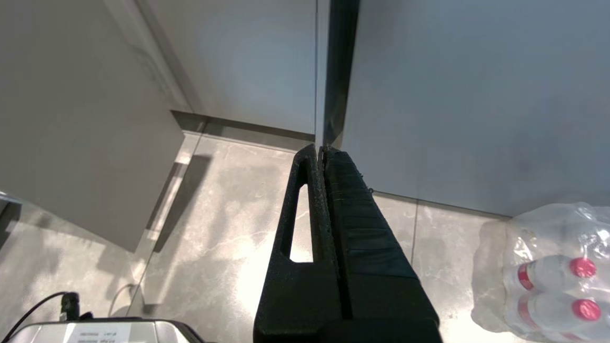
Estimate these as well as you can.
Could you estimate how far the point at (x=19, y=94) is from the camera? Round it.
Approximately 17 in.
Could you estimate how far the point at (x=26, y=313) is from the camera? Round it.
Approximately 31 in.
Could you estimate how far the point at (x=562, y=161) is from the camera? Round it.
Approximately 21 in.
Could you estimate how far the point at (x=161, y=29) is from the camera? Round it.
Approximately 24 in.
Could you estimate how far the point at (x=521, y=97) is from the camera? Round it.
Approximately 17 in.
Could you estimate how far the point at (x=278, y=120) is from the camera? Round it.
Approximately 32 in.
